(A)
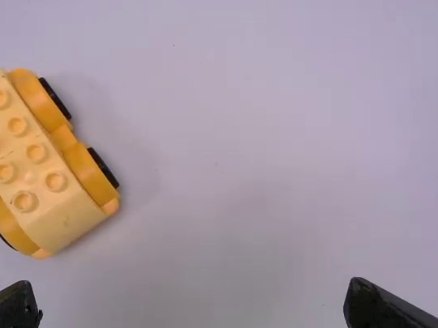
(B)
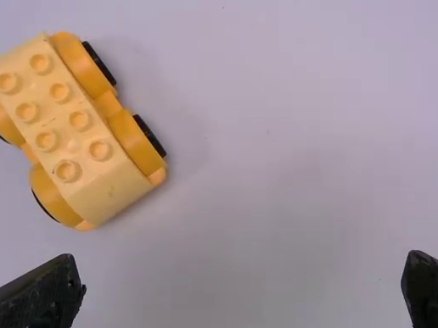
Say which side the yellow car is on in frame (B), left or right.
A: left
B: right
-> A
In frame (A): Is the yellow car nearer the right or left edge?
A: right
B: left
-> B
